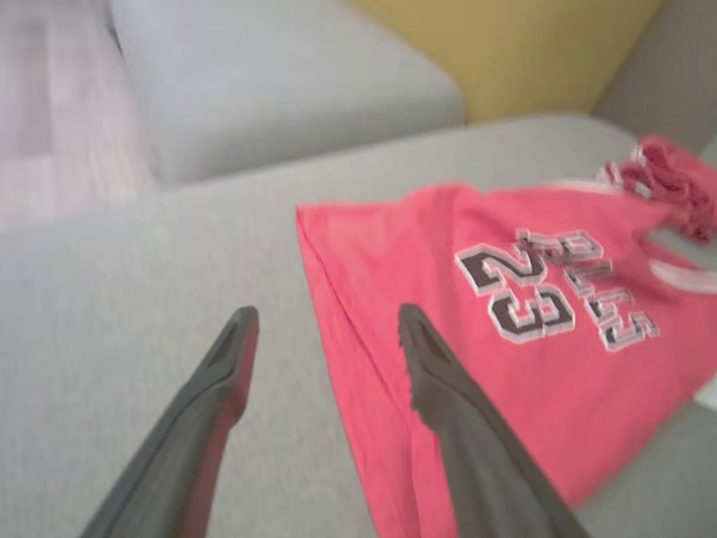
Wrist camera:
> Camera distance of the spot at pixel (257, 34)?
Roughly 71.6 centimetres.
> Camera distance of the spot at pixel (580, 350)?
Roughly 30.0 centimetres.
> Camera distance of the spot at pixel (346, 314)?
Roughly 28.7 centimetres.
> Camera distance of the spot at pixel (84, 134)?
Roughly 102.7 centimetres.
